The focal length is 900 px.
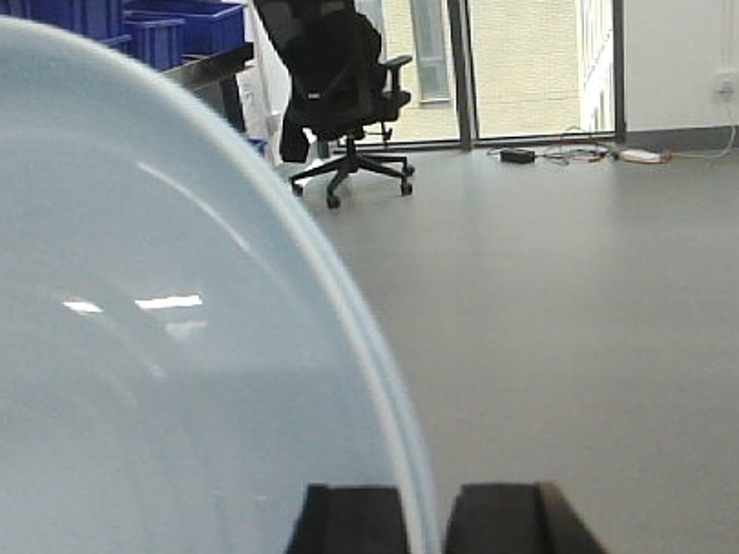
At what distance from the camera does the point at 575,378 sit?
7.431ft

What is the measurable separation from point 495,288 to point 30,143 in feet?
9.135

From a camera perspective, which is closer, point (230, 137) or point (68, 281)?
point (230, 137)

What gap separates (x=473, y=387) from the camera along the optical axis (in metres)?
2.286

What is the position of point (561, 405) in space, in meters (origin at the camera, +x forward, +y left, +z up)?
(2.136, -0.461, -0.309)

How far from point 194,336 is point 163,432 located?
0.061ft

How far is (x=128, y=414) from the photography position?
0.160 meters

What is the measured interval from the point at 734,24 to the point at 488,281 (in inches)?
81.61

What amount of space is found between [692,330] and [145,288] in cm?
244.8

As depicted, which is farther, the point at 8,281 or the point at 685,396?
the point at 685,396

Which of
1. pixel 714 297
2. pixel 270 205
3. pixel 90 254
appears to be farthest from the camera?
pixel 714 297

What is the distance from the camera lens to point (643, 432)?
197.2 centimetres

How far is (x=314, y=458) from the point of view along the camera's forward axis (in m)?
0.151

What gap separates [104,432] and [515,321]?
8.308ft

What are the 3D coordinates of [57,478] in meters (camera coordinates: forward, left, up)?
(0.162, 0.054, -0.035)

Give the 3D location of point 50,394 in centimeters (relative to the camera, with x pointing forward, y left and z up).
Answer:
(16.4, 5.6, -2.1)

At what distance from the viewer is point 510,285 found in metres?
2.932

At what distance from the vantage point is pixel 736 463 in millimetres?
1818

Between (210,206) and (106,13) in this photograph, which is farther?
(106,13)

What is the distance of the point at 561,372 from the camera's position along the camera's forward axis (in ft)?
7.537

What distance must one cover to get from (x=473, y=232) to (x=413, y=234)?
241 mm

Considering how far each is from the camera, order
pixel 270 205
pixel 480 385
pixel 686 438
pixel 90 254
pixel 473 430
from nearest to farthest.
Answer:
1. pixel 270 205
2. pixel 90 254
3. pixel 686 438
4. pixel 473 430
5. pixel 480 385

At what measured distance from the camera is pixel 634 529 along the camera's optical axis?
1.665 meters
